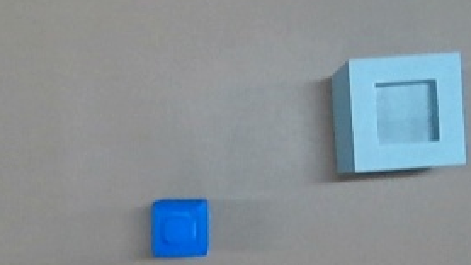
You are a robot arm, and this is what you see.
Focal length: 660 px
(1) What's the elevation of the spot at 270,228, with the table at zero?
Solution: About 0.0 cm.
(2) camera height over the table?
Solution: About 61.0 cm.
